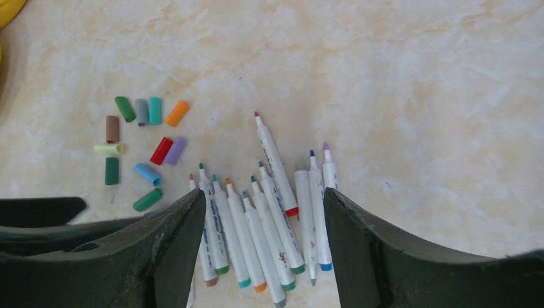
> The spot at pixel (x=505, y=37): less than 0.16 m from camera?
No.
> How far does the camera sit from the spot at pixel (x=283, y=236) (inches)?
Approx. 10.2 in.
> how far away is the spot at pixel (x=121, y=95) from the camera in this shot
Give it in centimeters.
Approx. 32.7 cm.
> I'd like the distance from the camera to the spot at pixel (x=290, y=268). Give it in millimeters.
Approx. 255 mm.
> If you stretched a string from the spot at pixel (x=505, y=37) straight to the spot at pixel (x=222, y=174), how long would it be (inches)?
Approx. 12.2 in.
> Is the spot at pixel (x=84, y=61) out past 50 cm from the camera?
No.
